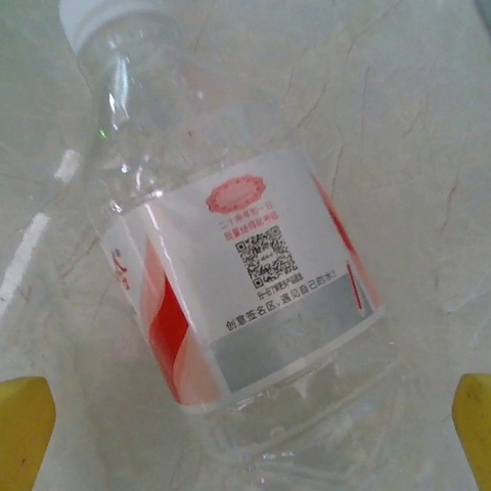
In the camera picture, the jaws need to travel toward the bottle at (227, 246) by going up.
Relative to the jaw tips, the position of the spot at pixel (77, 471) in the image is lower.
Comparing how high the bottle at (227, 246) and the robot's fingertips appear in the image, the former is higher.
